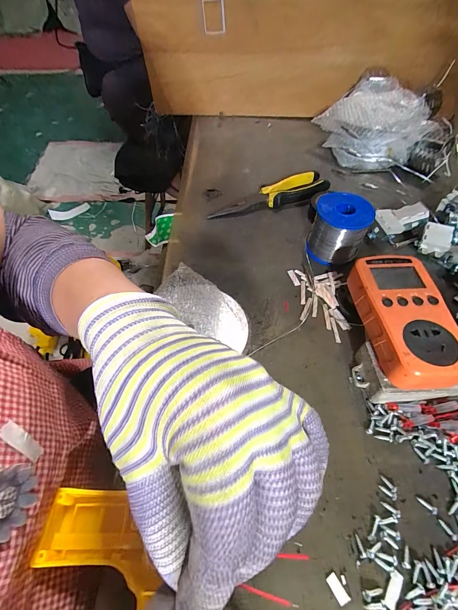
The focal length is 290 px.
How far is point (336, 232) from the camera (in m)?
0.33
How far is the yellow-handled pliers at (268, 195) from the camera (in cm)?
43.8
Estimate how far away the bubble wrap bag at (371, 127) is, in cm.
50.9
